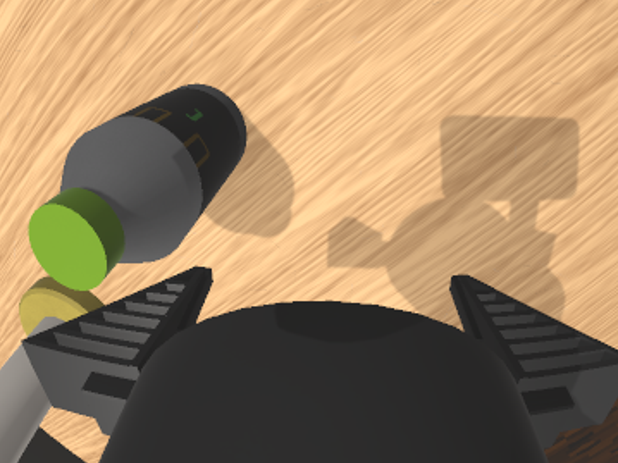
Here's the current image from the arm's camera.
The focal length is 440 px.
Q: How far from the camera would you say the bottle at (138,185) is?
A) 139 mm B) 81 mm
A: A
Q: What's the camera depth reading for the spot at pixel (207,37)?
A) 214 mm B) 99 mm
A: A
Q: Depth of the spot at pixel (171,265) minus depth of the spot at pixel (145,250)?
A) 228 mm B) 78 mm C) 46 mm D) 133 mm
A: D
